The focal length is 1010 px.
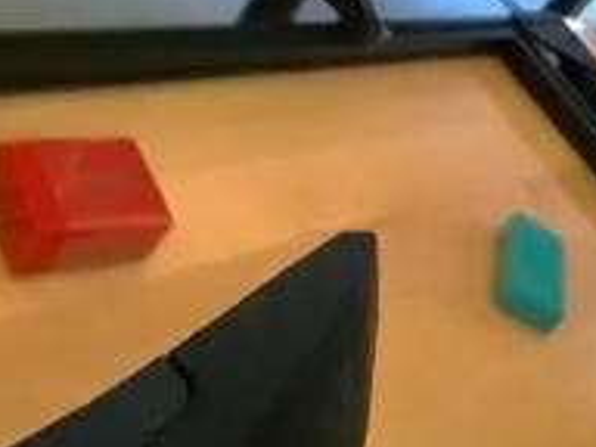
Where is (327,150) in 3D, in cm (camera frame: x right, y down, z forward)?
(1.7, -3.8, 52.0)

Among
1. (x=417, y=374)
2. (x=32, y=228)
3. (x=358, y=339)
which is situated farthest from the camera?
(x=417, y=374)

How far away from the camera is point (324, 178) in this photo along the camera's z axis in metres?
0.51

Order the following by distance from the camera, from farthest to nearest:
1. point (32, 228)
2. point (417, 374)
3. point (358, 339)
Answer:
1. point (417, 374)
2. point (32, 228)
3. point (358, 339)

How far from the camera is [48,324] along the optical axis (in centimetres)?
37.8

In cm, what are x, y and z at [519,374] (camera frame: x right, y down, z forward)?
(10.8, 7.2, 48.6)

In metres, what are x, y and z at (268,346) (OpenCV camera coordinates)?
(-0.002, 0.009, 0.079)

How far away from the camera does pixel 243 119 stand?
50.3cm

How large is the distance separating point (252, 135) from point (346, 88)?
0.292 ft

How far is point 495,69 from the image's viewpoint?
26.49 inches

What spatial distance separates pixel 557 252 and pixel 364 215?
0.387 feet

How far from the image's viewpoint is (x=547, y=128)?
0.65 meters

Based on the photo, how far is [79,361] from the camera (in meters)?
0.38

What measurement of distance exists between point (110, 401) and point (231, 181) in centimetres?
40.2

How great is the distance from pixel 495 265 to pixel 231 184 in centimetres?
15.4

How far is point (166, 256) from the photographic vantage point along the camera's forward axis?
0.42m

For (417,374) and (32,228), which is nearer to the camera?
(32,228)

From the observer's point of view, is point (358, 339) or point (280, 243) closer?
point (358, 339)

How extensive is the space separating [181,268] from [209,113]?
9.9 centimetres

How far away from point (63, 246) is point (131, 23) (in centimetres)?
161.9

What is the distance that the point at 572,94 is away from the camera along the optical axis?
67.1 centimetres

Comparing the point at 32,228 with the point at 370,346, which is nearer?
the point at 370,346

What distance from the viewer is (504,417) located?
461 millimetres
